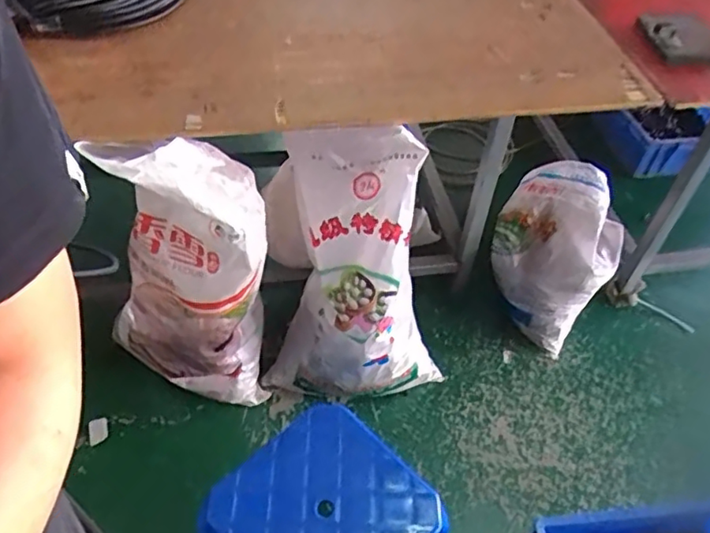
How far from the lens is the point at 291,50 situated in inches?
52.10

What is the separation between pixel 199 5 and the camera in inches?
56.07

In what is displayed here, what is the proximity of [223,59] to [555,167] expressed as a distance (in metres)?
1.34

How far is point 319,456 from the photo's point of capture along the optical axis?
100.0 centimetres

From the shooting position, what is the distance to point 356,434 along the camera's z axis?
1.03 metres

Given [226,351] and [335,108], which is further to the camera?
[226,351]

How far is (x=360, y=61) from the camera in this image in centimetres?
127.6

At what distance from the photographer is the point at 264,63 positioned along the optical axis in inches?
50.87

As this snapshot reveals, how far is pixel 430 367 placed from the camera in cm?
161.9

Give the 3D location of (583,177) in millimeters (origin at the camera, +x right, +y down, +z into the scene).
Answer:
(757, -297, 2008)

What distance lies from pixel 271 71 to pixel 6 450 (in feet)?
3.52

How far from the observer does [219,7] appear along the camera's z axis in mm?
1448

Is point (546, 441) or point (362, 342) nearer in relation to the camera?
point (362, 342)

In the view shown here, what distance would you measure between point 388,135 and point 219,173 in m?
0.33

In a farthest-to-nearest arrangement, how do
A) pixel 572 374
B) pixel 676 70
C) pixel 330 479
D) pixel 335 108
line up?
pixel 572 374 → pixel 676 70 → pixel 335 108 → pixel 330 479

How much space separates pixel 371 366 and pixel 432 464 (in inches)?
12.27

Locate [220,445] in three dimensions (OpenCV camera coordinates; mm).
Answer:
(-330, 440, 1486)

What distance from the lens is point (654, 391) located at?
5.434 feet

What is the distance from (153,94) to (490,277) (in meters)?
1.09

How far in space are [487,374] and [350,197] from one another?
699 mm

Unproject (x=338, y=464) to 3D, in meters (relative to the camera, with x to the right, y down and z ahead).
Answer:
(-0.026, 0.325, 0.992)

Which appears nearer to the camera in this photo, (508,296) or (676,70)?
(676,70)

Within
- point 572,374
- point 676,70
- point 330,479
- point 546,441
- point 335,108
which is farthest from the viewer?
point 572,374
